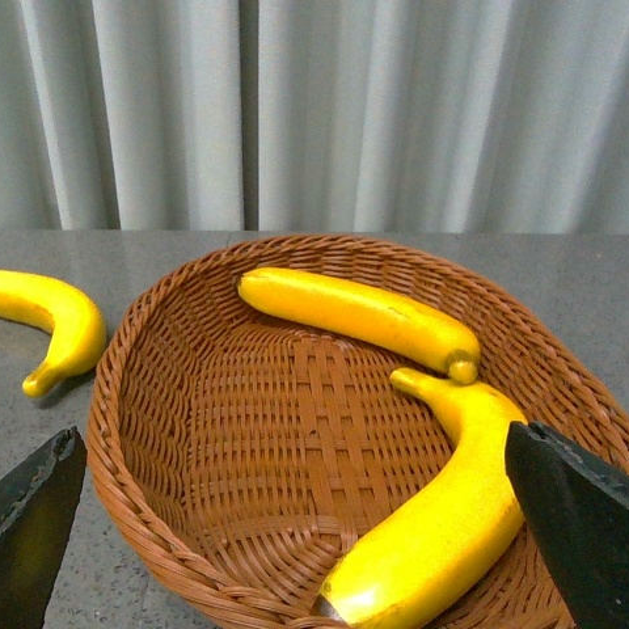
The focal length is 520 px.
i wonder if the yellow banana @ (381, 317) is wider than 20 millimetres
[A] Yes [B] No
A
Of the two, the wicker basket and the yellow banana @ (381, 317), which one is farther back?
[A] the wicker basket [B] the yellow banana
B
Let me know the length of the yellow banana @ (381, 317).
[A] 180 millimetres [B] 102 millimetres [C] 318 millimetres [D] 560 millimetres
A
